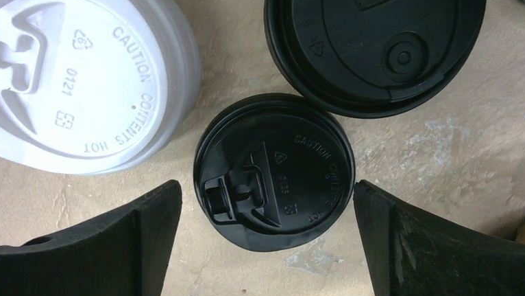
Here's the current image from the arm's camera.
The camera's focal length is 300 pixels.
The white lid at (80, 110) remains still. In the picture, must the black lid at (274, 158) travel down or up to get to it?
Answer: up
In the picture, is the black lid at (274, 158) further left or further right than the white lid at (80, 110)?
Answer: right
